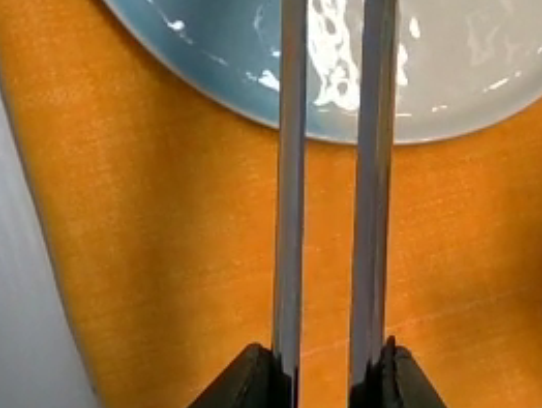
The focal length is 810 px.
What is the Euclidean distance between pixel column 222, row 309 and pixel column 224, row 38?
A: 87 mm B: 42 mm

A

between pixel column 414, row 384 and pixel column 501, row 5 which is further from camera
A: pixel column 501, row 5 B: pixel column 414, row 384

A

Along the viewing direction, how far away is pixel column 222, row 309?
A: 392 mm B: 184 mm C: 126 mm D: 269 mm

D

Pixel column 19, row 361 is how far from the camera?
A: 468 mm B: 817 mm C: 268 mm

C

